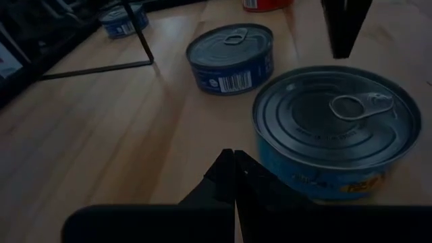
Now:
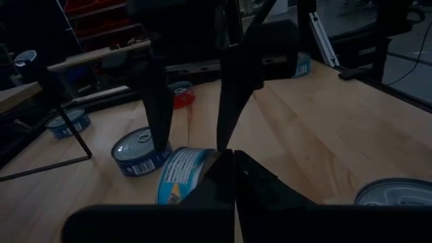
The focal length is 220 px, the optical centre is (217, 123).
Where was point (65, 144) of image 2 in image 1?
[120, 46]
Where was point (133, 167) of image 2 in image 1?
[220, 79]
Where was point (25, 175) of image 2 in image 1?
[79, 75]
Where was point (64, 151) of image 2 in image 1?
[120, 53]
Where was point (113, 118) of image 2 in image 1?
[176, 19]
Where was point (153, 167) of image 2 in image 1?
[249, 85]
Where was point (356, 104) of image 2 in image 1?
out of view
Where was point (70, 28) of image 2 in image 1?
out of view
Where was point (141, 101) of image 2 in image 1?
[210, 2]
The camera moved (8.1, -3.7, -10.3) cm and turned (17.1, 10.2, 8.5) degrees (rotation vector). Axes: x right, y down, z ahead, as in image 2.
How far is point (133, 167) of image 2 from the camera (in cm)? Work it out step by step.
Match in image 1: (220, 79)
Lens distortion: small
With the camera's turn undone = (220, 79) rotated by (-17.1, -10.2, -8.5) degrees = (179, 148)
Disparity in x = 179 - 133 = 46 px
Pixels from centre = 179 - 217 = -38 px
Depth = (focal length × move right - pixels from centre × move ahead) / disparity = (220 × 8.1 - (-38) × (-10.3)) / 46 = (1782 - 391.4) / 46 = 1390.6 / 46 = 30.2 cm
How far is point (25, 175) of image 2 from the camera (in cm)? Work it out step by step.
Match in image 1: (79, 75)
Lens distortion: small
With the camera's turn undone = (79, 75) rotated by (-17.1, -10.2, -8.5) degrees = (17, 166)
Disparity in y = 166 - 175 = -9 px, too small to triangulate
Estimated depth ≈ 38.1 cm
